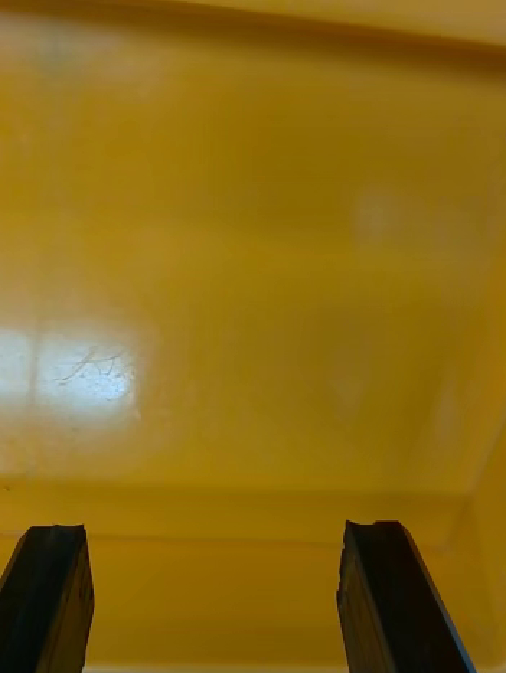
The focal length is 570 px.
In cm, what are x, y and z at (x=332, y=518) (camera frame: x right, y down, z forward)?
(4.3, 9.9, 32.7)

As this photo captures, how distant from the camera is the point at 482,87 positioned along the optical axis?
0.676ft

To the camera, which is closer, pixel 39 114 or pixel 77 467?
pixel 39 114

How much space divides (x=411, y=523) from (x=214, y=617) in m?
0.120

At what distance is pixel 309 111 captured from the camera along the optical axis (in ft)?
0.670

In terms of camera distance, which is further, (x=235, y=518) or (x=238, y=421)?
(x=235, y=518)

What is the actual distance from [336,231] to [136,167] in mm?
85

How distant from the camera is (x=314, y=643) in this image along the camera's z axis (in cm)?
30.6

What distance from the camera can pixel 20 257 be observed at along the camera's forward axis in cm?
22.3

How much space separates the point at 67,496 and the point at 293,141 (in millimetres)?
211

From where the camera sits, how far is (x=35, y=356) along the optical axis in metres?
0.250

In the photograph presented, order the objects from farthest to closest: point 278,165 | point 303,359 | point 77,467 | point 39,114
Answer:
point 77,467
point 303,359
point 278,165
point 39,114

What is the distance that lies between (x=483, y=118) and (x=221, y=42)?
0.104m

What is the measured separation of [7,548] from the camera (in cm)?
30.2

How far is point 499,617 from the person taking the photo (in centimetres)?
30.7

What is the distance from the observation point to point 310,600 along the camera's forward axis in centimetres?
32.0

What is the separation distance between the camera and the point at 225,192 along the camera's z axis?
0.218 m

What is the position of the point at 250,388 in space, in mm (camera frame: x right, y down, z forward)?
(-2, 24, 272)

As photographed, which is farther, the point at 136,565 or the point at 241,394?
the point at 136,565

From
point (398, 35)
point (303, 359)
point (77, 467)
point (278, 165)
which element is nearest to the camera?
point (398, 35)

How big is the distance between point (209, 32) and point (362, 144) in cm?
7.1

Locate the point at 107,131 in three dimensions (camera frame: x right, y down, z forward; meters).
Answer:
(-0.054, -0.075, 0.199)

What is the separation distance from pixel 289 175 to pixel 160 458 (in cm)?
15.6
